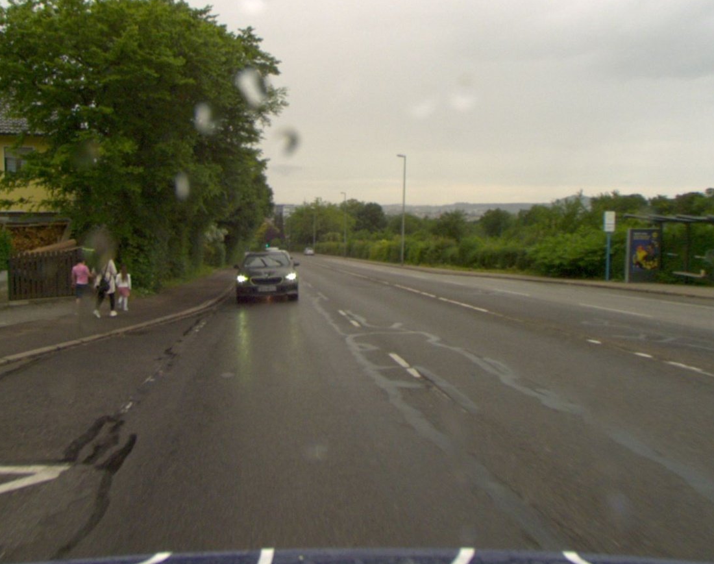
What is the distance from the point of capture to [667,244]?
91.0 ft

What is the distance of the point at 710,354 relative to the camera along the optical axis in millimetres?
9922

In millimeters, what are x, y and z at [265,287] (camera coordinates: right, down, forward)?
(-2809, 164, 17048)

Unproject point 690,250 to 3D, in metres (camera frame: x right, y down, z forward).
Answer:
(13.09, -1.34, 26.24)

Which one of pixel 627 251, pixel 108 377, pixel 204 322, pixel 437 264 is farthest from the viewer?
pixel 437 264

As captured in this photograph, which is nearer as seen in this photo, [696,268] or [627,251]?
[696,268]

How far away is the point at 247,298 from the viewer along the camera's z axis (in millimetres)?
17173

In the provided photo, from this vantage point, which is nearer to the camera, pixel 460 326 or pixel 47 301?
pixel 460 326

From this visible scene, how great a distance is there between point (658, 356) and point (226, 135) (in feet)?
75.3

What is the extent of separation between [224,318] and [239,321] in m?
0.95

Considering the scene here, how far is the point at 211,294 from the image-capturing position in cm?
1992

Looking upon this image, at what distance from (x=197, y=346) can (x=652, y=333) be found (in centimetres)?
842

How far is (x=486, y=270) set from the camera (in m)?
39.8

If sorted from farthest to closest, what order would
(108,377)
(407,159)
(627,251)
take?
(407,159) > (627,251) > (108,377)

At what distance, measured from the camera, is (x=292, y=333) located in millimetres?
11717

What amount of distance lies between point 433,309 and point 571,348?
6.15 m

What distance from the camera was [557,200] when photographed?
1588 inches

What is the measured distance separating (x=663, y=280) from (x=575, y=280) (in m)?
4.46

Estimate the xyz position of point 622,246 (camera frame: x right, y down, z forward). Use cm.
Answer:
(1182, -168, 2945)

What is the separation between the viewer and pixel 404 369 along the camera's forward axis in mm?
8331

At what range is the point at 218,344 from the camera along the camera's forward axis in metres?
10.2

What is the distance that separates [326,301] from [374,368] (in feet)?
33.0

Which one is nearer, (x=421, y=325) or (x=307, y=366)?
(x=307, y=366)
